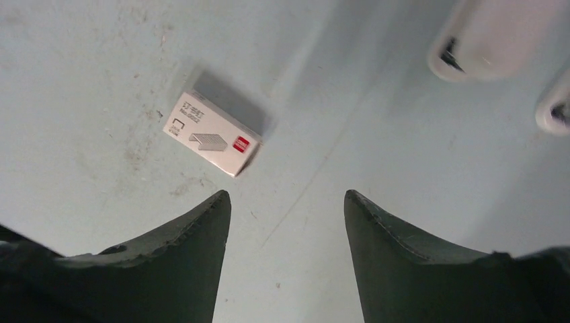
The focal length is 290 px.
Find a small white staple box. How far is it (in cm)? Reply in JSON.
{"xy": [200, 126], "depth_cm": 17.8}
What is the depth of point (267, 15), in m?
0.175
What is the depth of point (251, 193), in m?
0.207
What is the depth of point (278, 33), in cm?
17.7
